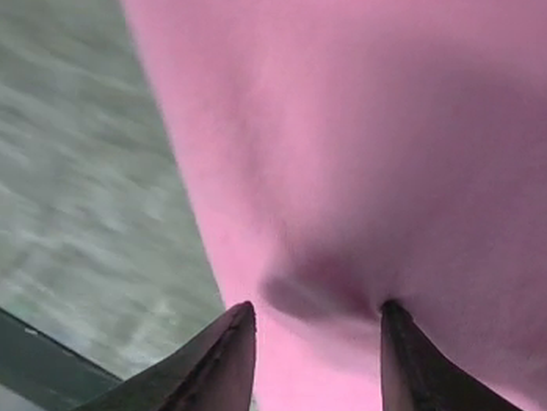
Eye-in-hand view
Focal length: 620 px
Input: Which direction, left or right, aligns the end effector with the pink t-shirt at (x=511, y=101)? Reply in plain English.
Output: From what I can see, right.
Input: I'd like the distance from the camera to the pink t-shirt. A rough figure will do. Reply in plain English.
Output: Estimated at 10 cm.
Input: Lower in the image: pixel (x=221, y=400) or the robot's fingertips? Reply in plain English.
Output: Pixel (x=221, y=400) is lower in the image.
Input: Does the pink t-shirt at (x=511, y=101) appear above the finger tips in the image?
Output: Yes.
